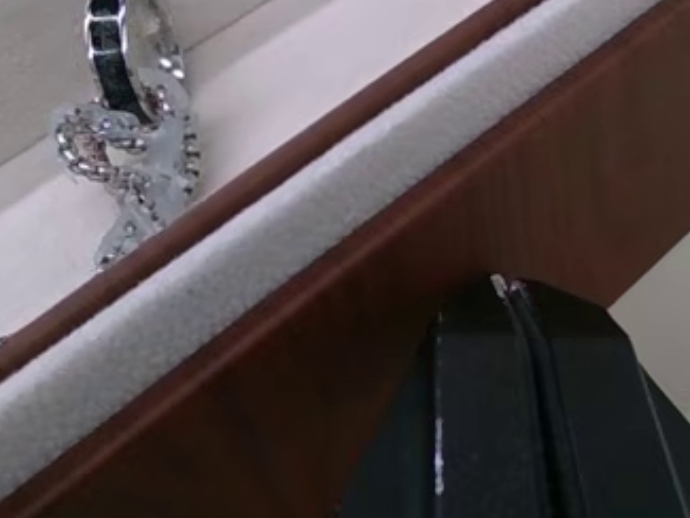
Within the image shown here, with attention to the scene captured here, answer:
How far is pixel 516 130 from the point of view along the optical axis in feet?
0.282

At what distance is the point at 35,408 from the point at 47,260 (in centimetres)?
5.7

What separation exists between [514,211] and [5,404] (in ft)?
0.178

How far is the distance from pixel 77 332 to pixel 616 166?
0.220 ft

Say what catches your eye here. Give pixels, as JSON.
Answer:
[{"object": "dark-stoned ring", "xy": [115, 45]}]

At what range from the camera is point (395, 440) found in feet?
0.247

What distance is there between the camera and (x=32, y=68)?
12.9 centimetres

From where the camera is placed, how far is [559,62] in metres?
0.088

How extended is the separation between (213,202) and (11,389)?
2.2cm

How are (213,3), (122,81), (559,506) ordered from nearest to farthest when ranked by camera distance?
1. (559,506)
2. (122,81)
3. (213,3)

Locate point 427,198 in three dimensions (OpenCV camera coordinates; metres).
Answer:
(0.008, -0.006, 0.083)

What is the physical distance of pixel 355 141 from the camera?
0.078 metres

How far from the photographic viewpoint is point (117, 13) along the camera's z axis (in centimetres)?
11.8

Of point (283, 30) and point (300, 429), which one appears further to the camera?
point (283, 30)

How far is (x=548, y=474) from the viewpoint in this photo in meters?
0.062

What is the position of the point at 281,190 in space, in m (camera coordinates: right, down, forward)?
(-0.006, -0.006, 0.077)

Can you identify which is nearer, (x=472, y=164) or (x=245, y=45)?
(x=472, y=164)

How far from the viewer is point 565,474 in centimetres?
6.1
